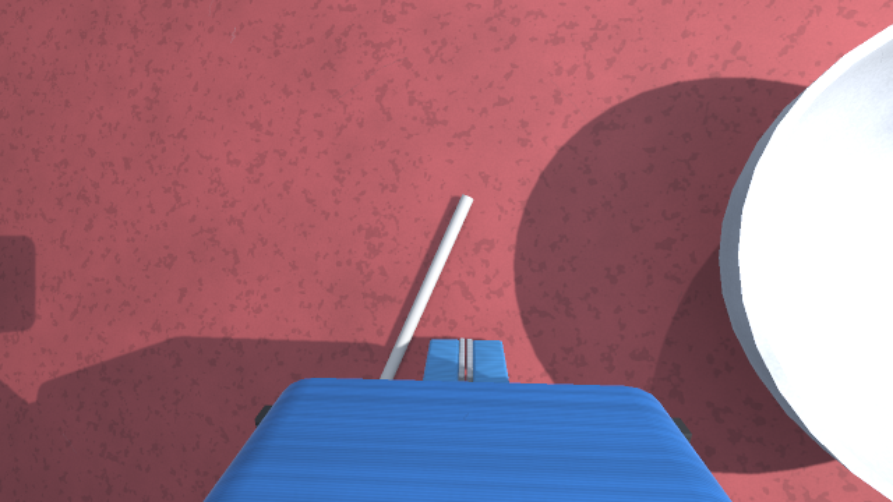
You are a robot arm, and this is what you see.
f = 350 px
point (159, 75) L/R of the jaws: Left
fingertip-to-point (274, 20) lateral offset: Left: 0.094 metres
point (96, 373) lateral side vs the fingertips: Left
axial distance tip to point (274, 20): 0.067 metres
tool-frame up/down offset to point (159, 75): Up: 0.109 metres
